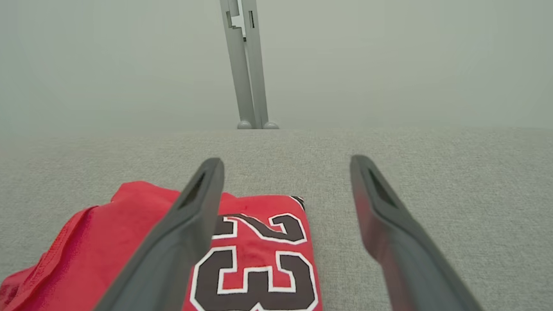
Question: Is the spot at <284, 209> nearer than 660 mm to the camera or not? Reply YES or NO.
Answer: YES

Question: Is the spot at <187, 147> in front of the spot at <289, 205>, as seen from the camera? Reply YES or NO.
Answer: NO

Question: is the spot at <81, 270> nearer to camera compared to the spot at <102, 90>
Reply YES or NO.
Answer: YES

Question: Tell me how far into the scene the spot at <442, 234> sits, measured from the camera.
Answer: 267 mm

